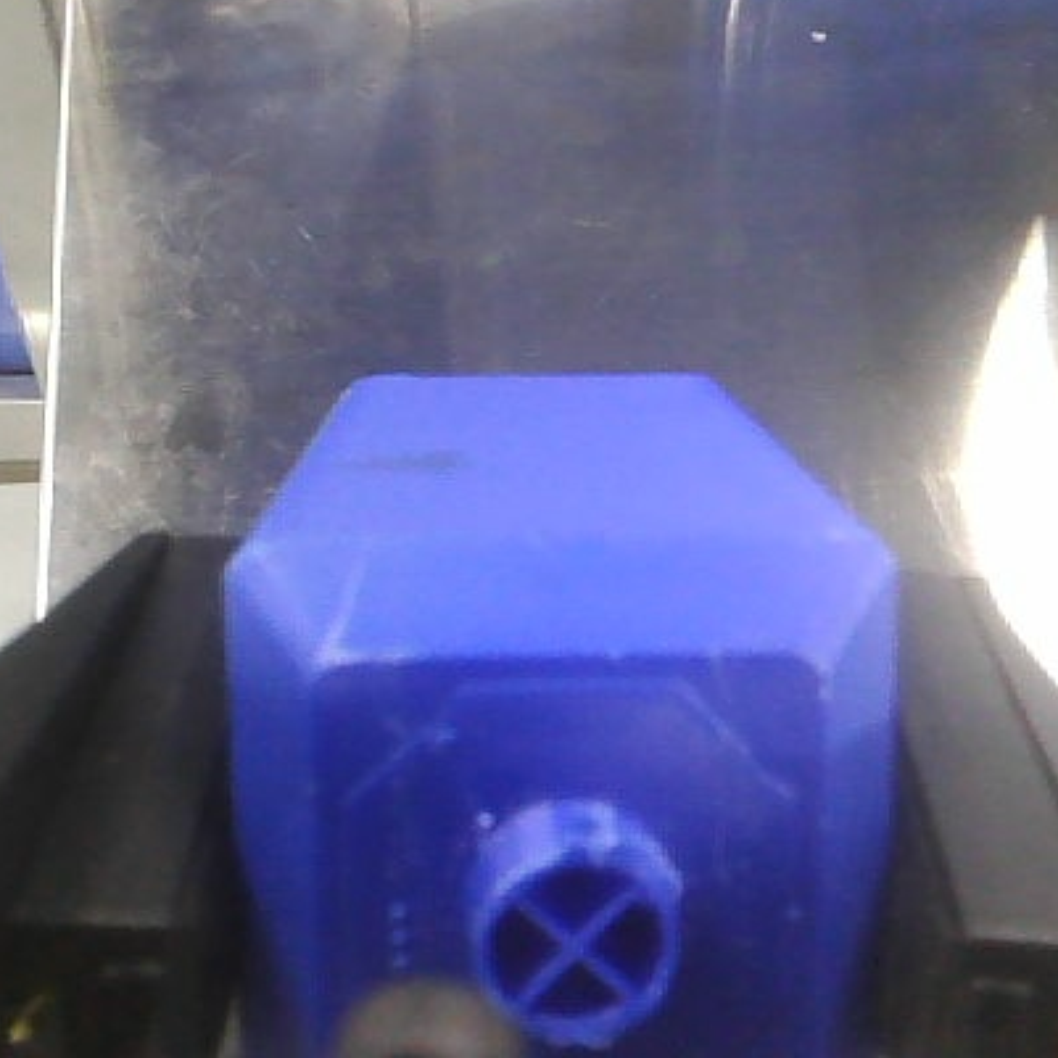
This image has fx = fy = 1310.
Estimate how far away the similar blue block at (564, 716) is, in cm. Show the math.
Real span ≈ 4.2 cm
Edge pixels: (233, 716), (893, 716)
Span in the image = 893 - 233 = 660 px
Distance from the camera = focal length · real span / span in the image = 1310 · 4.2 / 660 = 8.3 cm
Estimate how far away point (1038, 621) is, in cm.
34.2
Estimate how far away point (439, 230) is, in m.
0.39
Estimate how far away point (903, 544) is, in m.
0.35
